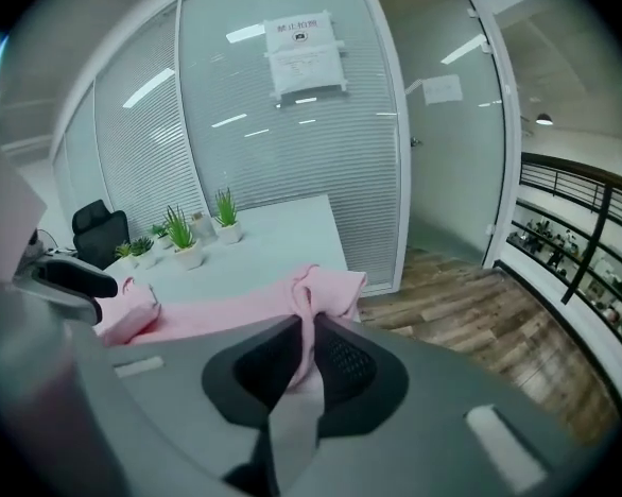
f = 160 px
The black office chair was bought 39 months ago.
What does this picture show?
A gripper holds pink fabric in front of a pale table with small potted plants, in an office with glass partitions.
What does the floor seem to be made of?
Wood planks
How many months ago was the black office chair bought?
The black office chair was bought 39 months ago.
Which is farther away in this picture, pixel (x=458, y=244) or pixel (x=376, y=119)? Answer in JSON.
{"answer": "pixel (x=458, y=244)"}
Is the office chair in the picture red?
No, it's black.
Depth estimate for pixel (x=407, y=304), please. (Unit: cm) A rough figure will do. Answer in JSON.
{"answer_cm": 97}
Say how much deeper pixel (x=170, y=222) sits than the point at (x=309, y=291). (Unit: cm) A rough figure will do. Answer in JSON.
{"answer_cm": 16}
